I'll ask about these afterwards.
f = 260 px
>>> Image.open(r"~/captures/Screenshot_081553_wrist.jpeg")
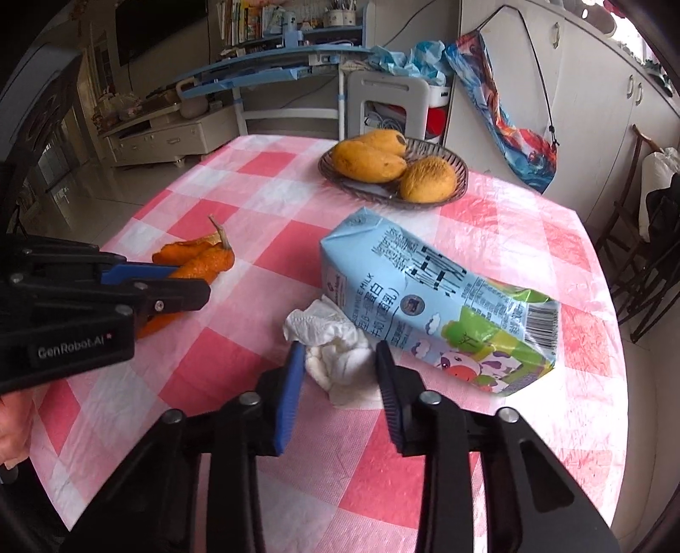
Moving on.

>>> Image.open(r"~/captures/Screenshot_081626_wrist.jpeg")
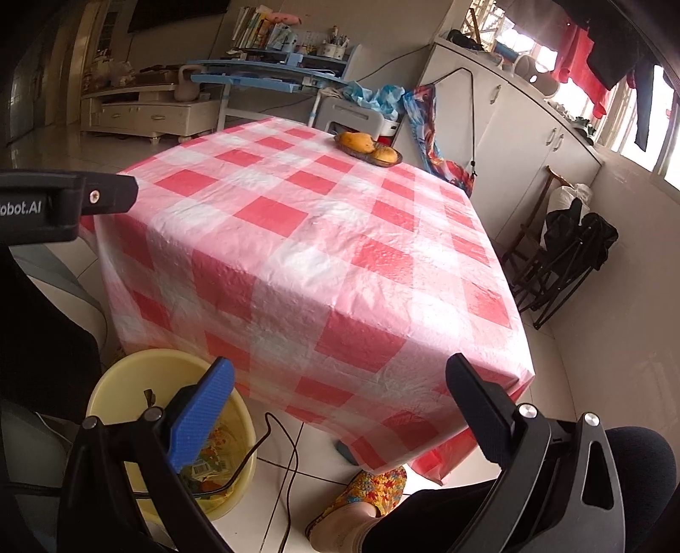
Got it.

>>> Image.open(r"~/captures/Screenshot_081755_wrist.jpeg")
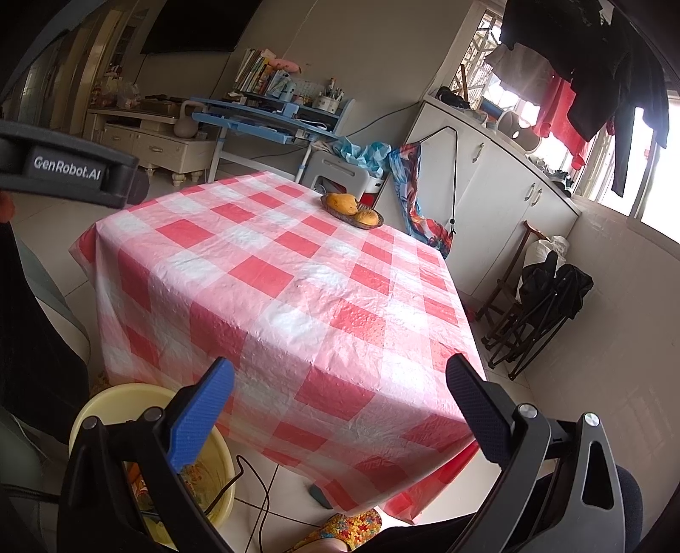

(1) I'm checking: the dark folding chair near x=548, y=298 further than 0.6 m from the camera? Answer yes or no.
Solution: Yes
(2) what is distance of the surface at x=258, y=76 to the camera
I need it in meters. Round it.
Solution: Roughly 1.11 m
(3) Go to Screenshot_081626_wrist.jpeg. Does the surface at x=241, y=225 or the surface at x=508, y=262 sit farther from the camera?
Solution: The surface at x=508, y=262
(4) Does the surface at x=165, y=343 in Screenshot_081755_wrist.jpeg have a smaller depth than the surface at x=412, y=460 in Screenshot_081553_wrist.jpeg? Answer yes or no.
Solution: No
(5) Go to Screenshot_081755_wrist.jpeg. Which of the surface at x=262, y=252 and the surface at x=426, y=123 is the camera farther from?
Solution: The surface at x=426, y=123
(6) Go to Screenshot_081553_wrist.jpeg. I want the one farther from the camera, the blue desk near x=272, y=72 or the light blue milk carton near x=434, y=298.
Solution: The blue desk
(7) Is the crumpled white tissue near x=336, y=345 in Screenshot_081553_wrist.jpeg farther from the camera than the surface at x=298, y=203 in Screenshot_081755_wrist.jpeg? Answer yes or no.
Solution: No
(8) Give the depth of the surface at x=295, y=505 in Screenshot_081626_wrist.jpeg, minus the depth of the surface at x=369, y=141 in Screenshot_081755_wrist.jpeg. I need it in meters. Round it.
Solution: -1.03 m
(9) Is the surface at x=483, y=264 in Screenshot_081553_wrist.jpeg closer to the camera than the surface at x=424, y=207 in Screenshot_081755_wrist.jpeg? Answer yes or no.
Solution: Yes
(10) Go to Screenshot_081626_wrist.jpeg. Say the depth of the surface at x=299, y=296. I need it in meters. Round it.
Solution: Roughly 0.17 m
